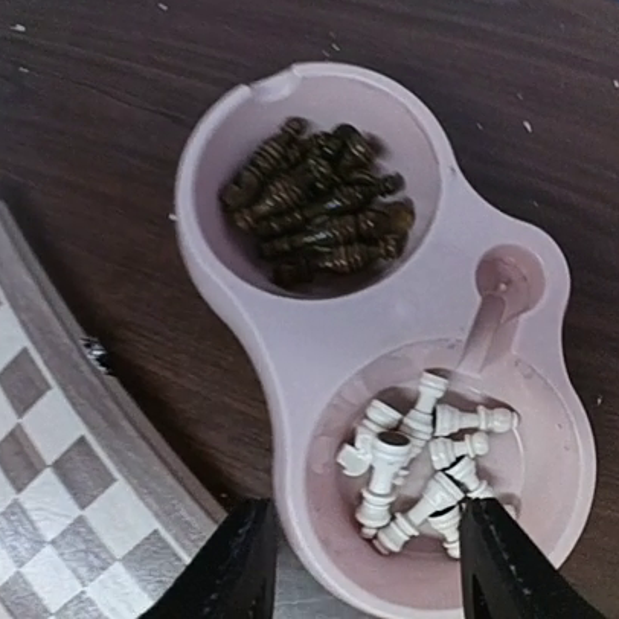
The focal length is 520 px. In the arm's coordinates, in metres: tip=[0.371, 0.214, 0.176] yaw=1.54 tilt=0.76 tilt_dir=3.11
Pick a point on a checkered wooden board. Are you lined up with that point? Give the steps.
Checkered wooden board: at (8, 511)
Where the gripper would land, going straight down: (370, 472)
Gap right in the image ≈ -0.197 m
Gap up in the image ≈ -0.039 m
Image right, in the arm's axes = (cos(yaw), sin(yaw)) = (cos(1.54), sin(1.54)) = (0.031, 1.000)
Image up, in the arm's axes = (-sin(yaw), cos(yaw)) = (-1.000, 0.031)
Move = gap right × image right + gap up × image up = -0.197 × (0.031, 1.000) + (-0.039) × (-1.000, 0.031) = (0.033, -0.198) m
New position = tip + move = (0.371, 0.214) + (0.033, -0.198) = (0.404, 0.016) m
Length of the move = √(0.033² + (-0.198)²) = 0.201 m
Lined up (within 0.02 m)? 0.201 ≥ 0.02, so no
